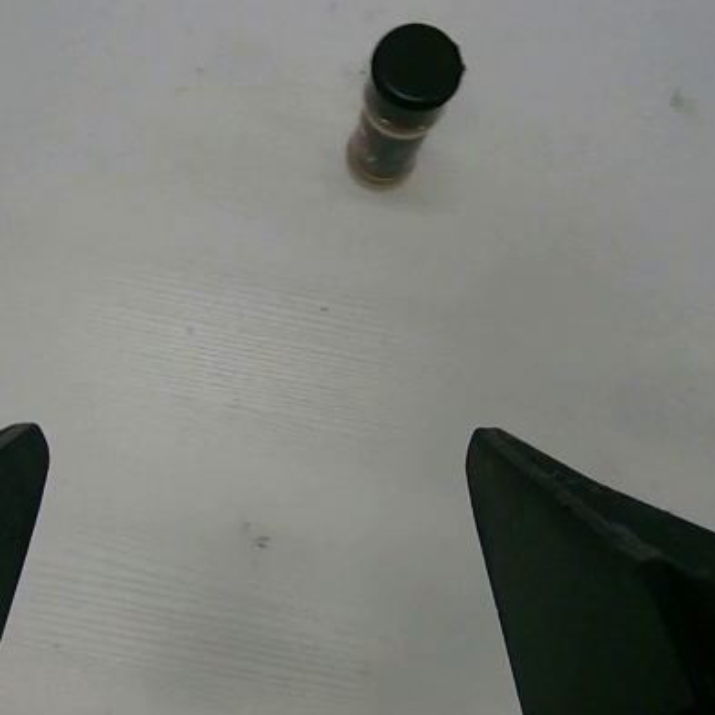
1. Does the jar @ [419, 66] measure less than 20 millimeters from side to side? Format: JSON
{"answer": false}
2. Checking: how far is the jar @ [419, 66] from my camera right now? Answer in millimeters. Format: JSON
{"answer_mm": 315}
